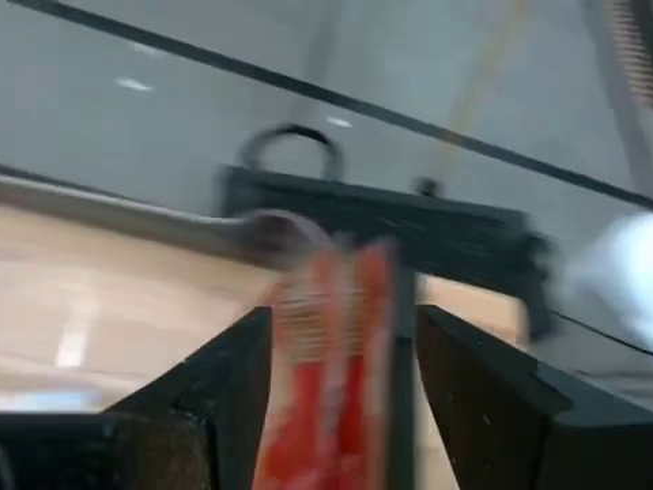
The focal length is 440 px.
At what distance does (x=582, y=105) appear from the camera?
2.227m

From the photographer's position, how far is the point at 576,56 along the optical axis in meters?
2.429

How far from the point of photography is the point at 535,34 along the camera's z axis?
7.837 ft

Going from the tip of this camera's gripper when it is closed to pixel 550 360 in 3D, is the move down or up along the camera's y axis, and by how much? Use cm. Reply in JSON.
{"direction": "down", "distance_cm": 19.0}

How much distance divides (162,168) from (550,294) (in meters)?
1.053

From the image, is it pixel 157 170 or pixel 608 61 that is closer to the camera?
pixel 157 170

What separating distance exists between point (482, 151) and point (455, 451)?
1885 millimetres

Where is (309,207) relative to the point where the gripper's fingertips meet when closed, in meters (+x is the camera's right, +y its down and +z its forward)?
(-0.033, -0.081, 0.625)

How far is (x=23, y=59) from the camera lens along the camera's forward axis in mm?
1277

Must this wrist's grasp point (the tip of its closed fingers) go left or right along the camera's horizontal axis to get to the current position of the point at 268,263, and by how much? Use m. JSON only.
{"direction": "left", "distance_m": 0.048}

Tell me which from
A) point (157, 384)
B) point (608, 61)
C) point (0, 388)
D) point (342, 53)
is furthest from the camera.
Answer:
point (608, 61)

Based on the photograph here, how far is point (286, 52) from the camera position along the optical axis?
65.94 inches

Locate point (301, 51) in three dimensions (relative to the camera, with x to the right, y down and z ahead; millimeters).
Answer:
(-101, -754, 1709)

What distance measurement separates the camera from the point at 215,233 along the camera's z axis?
317mm

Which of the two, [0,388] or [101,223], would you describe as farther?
[101,223]

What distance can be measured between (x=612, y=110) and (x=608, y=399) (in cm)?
272.4

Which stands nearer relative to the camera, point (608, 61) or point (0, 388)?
point (0, 388)

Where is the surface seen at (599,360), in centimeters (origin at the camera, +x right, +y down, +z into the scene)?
(51.1, 21.7, 85.4)

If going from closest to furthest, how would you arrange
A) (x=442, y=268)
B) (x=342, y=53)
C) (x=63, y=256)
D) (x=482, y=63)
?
1. (x=63, y=256)
2. (x=442, y=268)
3. (x=342, y=53)
4. (x=482, y=63)

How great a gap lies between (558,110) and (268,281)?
223.3 cm

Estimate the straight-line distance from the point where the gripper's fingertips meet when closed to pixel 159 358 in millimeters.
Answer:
212

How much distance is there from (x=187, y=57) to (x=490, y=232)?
1.199 m

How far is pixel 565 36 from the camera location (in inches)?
98.09

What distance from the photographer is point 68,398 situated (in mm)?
252

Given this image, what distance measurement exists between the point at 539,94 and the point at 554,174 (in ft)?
1.572

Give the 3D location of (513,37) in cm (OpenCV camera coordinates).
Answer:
(95.1, -106.0, 230.1)

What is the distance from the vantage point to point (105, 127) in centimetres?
127.3
